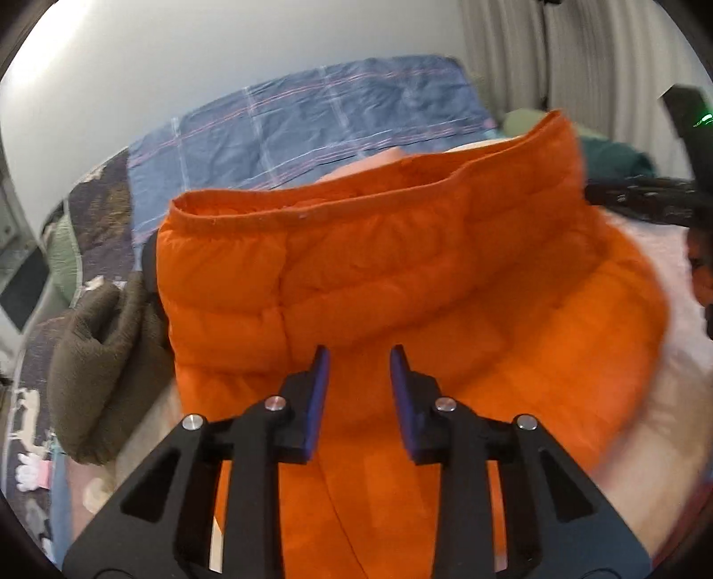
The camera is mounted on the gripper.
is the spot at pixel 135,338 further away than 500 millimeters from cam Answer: no
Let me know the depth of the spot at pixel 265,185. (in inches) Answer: ~32.8 inches
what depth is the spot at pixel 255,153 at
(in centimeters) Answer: ~82.4 centimeters
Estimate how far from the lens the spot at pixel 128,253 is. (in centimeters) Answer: ~72.7 centimeters
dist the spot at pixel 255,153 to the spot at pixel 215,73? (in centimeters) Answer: ~47.1 centimeters
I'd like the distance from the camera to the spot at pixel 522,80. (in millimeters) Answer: ~908 millimeters
